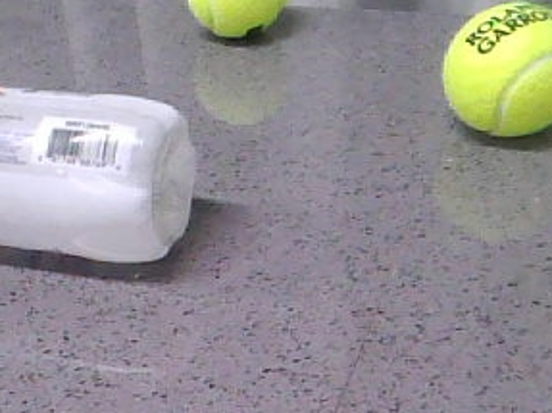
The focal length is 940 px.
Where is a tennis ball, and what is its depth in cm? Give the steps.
Location: (514, 60)
Edge pixels: (514, 2), (514, 135)
Size in pixels = 135 − 2 = 133 px
Real size ≈ 6.3 cm
Depth = focal length × real size / size in pixels = 940 × 6.3 / 133 = 44.5 cm
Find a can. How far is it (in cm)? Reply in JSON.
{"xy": [70, 173], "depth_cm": 39.4}
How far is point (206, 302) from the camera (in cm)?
39.0
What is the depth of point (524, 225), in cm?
41.2
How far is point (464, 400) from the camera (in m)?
0.328
